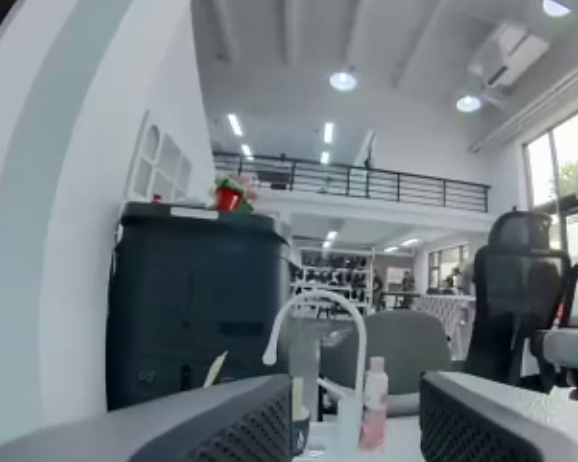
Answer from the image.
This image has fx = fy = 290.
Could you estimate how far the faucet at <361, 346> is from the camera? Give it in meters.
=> approx. 0.589 m
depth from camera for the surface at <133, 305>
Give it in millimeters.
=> approx. 816 mm
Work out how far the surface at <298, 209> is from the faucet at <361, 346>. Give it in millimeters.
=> approx. 5726 mm
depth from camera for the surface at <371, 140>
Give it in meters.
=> approx. 6.351 m
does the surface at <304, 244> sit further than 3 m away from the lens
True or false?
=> true
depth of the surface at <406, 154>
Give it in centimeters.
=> approx. 625.5 cm
